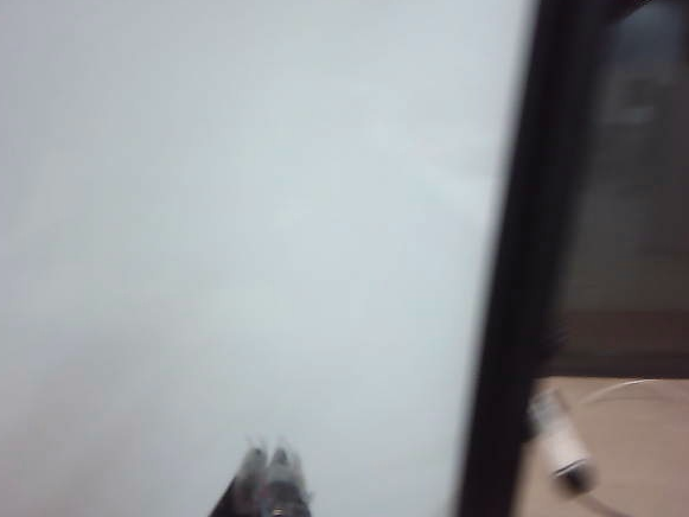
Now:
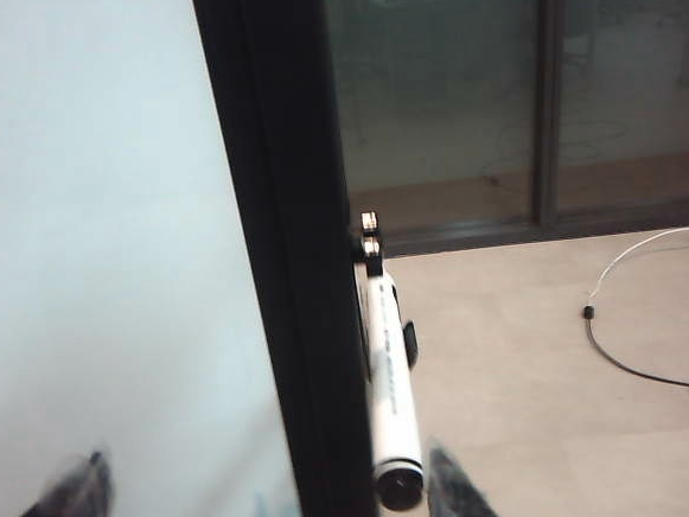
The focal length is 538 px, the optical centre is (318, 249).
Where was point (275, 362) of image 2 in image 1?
[477, 398]
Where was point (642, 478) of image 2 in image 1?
out of view
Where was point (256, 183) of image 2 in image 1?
[502, 285]
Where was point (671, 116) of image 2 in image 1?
[646, 272]
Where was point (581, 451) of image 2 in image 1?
out of view
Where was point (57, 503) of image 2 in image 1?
on the gripper
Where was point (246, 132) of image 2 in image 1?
[503, 257]
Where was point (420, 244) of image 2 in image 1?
hidden
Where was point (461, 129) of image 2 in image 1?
hidden
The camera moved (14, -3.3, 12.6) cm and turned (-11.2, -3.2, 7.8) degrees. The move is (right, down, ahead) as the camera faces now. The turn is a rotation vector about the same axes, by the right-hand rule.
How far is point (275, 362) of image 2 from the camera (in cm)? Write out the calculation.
Match in image 1: (477, 398)
Lens distortion: small
With the camera's turn undone = (477, 398) rotated by (11.2, 3.2, -7.8) degrees = (516, 267)
Disparity in x = 516 - 275 = 241 px
Pixels from centre = 516 - 318 = 198 px
Depth = (focal length * move right - pixels from centre * move ahead) / disparity = (538 * 14 - 198 * 12.6) / 241 = (7532 - 2494.8) / 241 = 5037.2 / 241 = 20.9 cm
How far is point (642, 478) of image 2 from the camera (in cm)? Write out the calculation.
Match in image 1: out of view, so can't triangulate
Depth by eye ~ 108.7 cm
